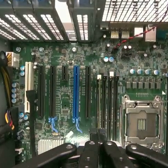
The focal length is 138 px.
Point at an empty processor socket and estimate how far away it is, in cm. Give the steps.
Pixel: (140, 122)
Endpoints: (125, 122), (163, 122)
Size in the image = 163 - 125 = 38 px
True size ≈ 6.8 cm
Depth = focal length * true size / size in the image = 138 * 6.8 / 38 = 24.7 cm
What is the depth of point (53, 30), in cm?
19.7
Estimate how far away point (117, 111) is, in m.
0.242
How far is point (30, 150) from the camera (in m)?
0.247
